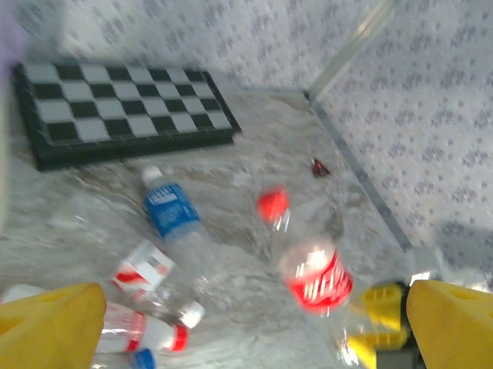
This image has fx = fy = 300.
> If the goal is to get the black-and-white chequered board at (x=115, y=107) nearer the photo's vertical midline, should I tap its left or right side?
left
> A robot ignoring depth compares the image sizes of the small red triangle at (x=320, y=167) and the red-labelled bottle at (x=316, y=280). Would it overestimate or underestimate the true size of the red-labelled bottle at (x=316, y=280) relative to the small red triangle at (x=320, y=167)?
overestimate
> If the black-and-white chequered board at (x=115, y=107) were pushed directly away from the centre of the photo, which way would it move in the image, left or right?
left
